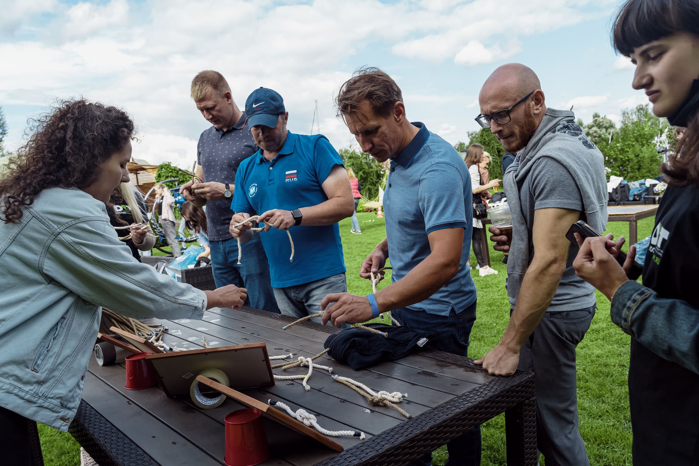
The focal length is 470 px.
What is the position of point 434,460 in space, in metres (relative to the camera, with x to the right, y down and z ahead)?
(0.51, 1.35, 2.80)

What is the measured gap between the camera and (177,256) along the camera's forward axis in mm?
10000

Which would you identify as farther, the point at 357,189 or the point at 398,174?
the point at 357,189

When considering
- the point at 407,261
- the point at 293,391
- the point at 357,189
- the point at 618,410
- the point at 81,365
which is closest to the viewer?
the point at 81,365

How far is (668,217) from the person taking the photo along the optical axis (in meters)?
1.06

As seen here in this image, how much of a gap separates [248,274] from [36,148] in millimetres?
2050

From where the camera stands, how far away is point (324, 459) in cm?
121

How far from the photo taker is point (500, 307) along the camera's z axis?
5652 millimetres

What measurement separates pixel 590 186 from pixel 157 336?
217 cm

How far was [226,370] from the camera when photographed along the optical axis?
1.62m

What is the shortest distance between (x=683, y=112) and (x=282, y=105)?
7.48 ft

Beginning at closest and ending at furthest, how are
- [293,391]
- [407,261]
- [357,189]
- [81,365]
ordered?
[81,365], [293,391], [407,261], [357,189]

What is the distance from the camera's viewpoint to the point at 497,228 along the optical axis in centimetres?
216

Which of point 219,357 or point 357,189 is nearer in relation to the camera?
point 219,357

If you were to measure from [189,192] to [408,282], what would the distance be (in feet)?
7.20

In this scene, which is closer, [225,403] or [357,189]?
[225,403]

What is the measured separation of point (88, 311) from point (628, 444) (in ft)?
9.86

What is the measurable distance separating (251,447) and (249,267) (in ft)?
7.28

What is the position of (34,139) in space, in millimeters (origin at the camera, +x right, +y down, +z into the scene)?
(-989, -293, 1479)

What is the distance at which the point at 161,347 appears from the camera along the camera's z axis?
2273 mm

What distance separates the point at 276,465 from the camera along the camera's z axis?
1.23 metres

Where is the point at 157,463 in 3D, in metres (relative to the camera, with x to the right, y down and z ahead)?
(-0.52, 0.62, 1.27)

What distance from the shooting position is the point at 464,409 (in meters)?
1.41
